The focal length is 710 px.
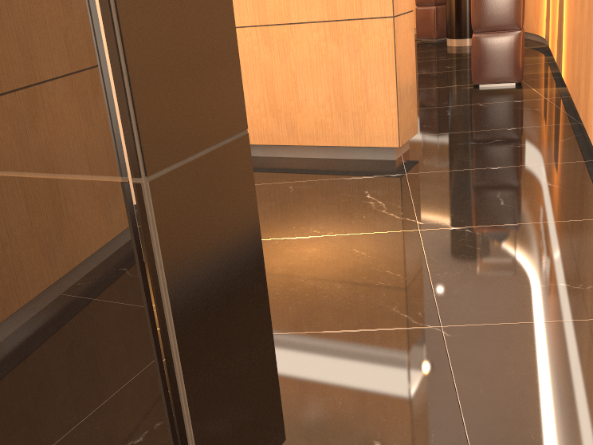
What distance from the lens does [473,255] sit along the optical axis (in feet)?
10.4

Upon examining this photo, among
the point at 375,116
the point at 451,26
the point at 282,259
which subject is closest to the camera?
the point at 282,259

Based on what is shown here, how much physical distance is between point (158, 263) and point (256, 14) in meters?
3.72

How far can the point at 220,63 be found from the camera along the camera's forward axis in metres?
1.54

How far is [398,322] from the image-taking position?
2653 millimetres

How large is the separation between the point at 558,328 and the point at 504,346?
0.77 feet

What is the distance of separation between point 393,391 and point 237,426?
0.69m

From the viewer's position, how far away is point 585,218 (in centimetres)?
346

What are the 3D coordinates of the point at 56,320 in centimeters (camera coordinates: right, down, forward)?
(-38, 16, 111)

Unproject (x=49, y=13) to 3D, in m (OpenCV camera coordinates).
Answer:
(-0.38, -0.33, 1.10)

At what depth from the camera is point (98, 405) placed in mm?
1229

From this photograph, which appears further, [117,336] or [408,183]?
[408,183]

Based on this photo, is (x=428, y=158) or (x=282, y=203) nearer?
(x=282, y=203)

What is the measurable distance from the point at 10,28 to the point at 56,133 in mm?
175

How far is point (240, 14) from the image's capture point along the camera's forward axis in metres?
4.86

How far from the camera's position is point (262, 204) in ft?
13.7

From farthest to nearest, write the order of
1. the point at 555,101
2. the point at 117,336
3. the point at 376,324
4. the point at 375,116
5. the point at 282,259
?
the point at 555,101
the point at 375,116
the point at 282,259
the point at 376,324
the point at 117,336

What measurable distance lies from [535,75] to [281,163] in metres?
3.63

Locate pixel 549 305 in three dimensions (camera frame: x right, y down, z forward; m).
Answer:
(0.95, 0.31, 2.67)

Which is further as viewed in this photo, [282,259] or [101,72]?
[282,259]

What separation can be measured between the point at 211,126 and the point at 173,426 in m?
0.65

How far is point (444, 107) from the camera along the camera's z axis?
6.27m

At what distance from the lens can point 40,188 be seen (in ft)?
3.53
